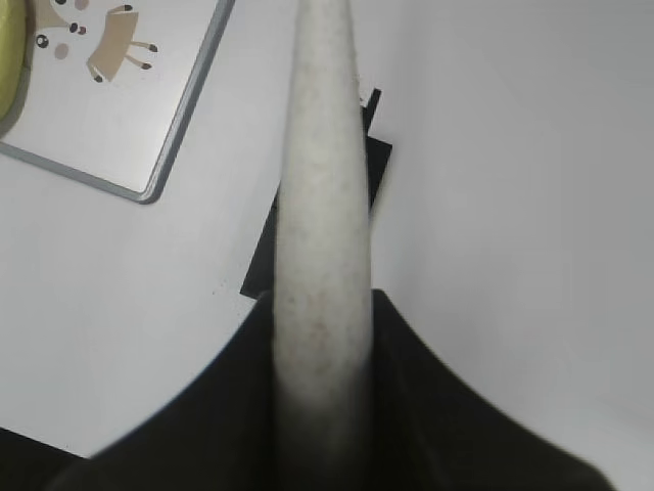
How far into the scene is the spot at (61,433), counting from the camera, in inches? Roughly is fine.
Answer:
Approximately 16 inches
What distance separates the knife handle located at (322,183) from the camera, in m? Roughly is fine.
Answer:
Approximately 0.09 metres
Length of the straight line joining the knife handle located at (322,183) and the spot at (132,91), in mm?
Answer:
Approximately 361 millimetres
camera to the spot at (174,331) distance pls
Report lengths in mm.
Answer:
Approximately 401 millimetres
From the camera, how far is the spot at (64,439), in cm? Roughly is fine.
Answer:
Approximately 40 centimetres
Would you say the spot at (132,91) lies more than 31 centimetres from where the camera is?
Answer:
Yep
